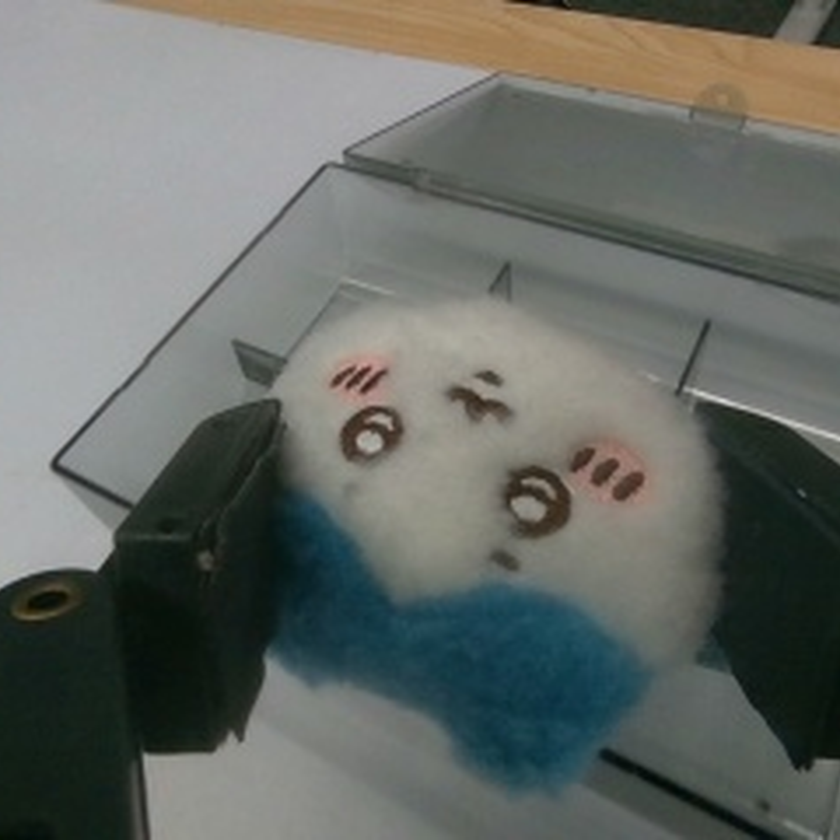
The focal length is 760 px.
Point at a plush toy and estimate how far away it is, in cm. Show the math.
Pixel: (498, 509)
Edges: (289, 426), (698, 647)
Span in the image = sqrt((698 - 289)**2 + (647 - 426)**2) = 465 px
Physical span ~ 4.8 cm
Depth = focal length * physical span / span in the image = 760 * 4.8 / 465 = 7.8 cm
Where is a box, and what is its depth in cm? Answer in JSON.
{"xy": [813, 313], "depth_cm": 18.9}
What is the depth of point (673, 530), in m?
0.07
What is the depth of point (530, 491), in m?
0.07
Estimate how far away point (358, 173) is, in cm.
22.9
